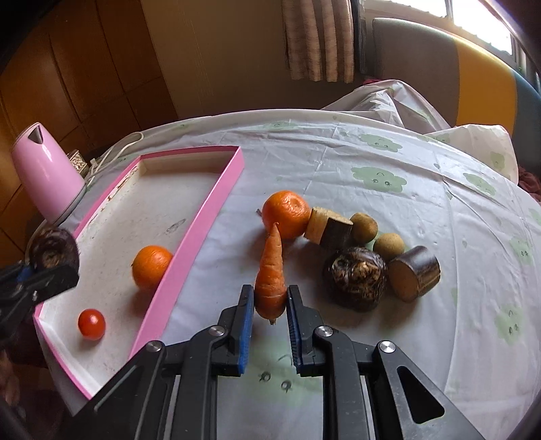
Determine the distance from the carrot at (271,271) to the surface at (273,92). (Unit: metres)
1.239 m
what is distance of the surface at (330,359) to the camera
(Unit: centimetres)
6.6 cm
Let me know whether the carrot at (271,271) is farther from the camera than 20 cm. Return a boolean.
False
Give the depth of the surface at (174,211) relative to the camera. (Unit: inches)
8.5 in
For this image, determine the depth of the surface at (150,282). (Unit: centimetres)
13.1 cm
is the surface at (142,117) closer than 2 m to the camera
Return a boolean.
True
